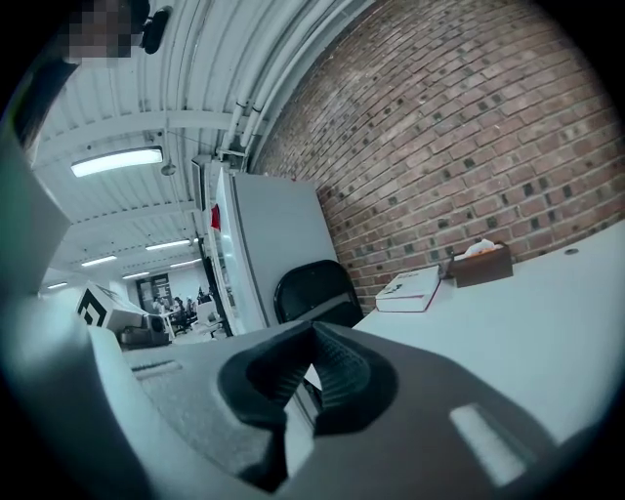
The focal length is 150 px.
depth reading for the surface at (407, 253)	623 millimetres
distance camera to the surface at (417, 346)	253 millimetres
farther from lens, the surface at (244, 271) or the surface at (196, 211)	the surface at (196, 211)
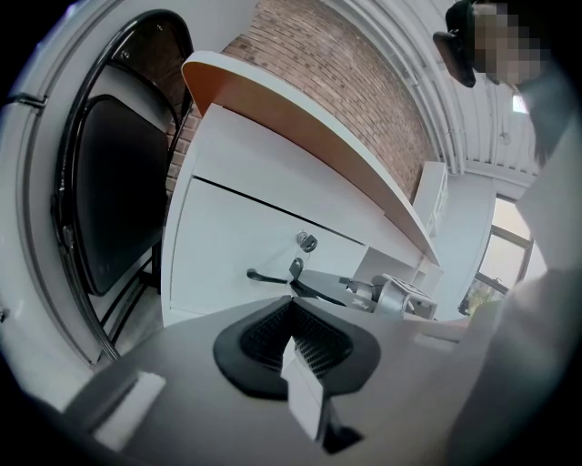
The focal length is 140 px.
depth reading for the surface at (324, 154)	145 millimetres
distance camera to the surface at (177, 225)	125 millimetres
farther from lens, the surface at (407, 146) or the surface at (183, 169)	the surface at (407, 146)
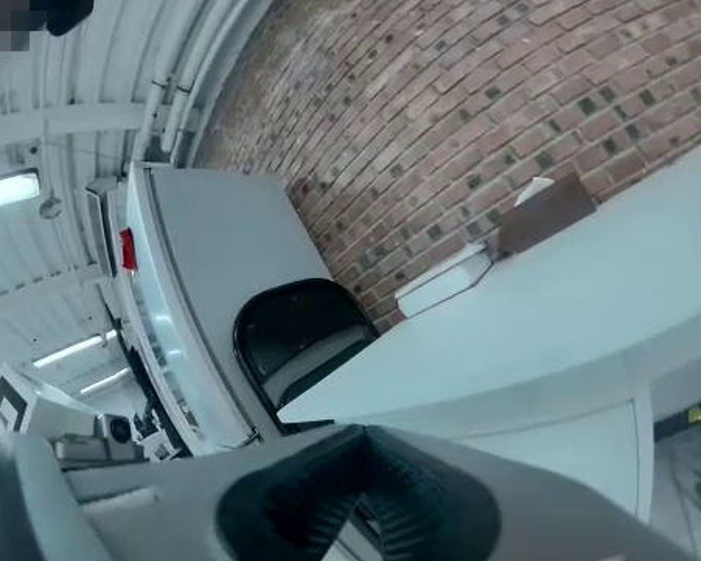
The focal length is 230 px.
depth reading for the surface at (292, 153)	993 millimetres
distance camera to the surface at (292, 344)	576 millimetres
farther from lens, the surface at (425, 219) or the surface at (376, 303)	the surface at (376, 303)
